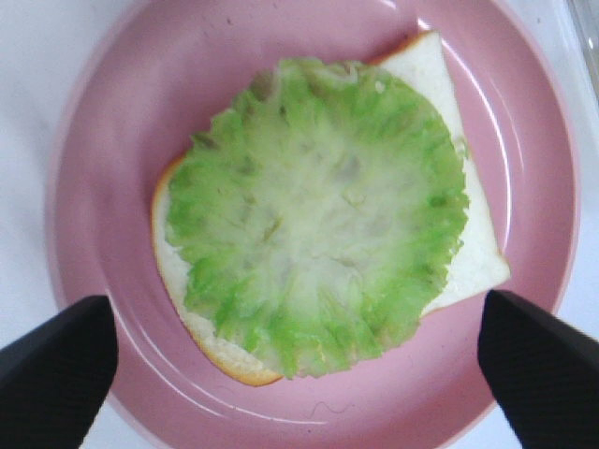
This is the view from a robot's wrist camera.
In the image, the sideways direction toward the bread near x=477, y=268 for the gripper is right.
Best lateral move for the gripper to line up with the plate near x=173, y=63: left.
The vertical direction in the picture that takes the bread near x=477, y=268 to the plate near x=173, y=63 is up.
